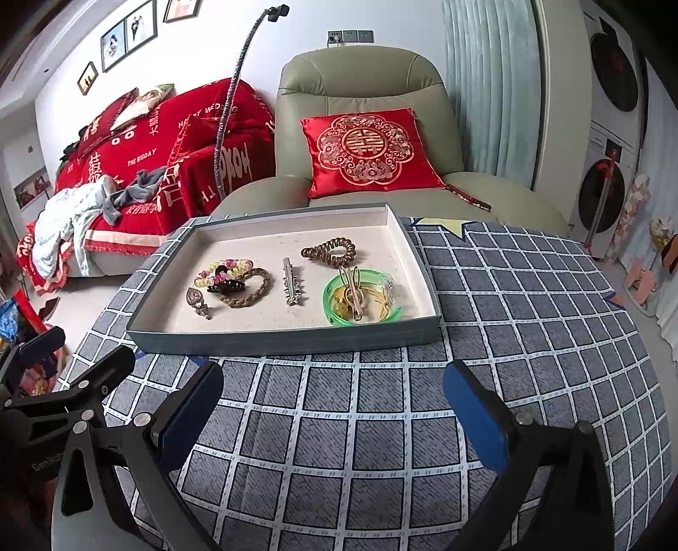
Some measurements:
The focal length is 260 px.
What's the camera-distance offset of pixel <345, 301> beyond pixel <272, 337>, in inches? 1.9 in
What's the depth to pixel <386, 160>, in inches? 28.1 in
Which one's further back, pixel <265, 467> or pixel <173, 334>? pixel <173, 334>
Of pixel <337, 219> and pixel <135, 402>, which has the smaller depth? pixel <135, 402>
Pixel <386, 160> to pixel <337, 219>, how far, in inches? 19.3 in
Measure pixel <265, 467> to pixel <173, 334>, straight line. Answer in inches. 5.2 in
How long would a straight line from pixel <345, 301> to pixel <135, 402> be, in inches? 8.9 in
